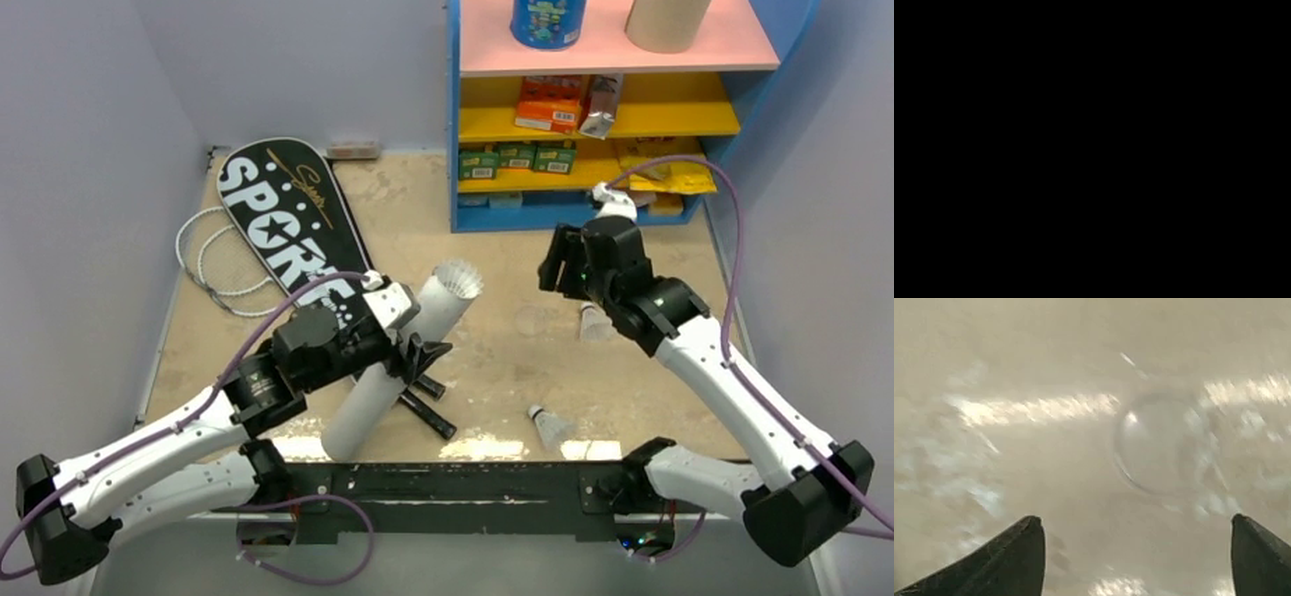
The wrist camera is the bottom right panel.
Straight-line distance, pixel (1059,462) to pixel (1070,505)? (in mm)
approx. 30 millimetres
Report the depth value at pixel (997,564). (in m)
approx. 0.105 metres
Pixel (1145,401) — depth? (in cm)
approx. 33.1 centimetres
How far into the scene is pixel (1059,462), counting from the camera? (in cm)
approx. 35.2 centimetres
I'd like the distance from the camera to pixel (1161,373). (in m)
approx. 0.327 metres
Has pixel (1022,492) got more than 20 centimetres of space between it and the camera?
yes
